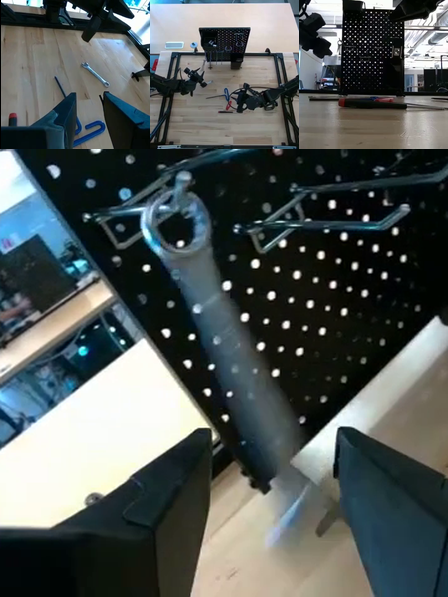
Input: Guess how far the silver wrench at (214, 323) is from the lens. Measure in inches.
Output: It's roughly 9.6 inches from the lens.
Input: how far is the metal hook at (135, 212) in front of gripper along the direction its pointing
Measure in inches.
Output: 4.9 inches from the fingertips.
Input: Which way to the silver wrench at (214, 323) from the tool tip, left or right?
Output: Left, I think.
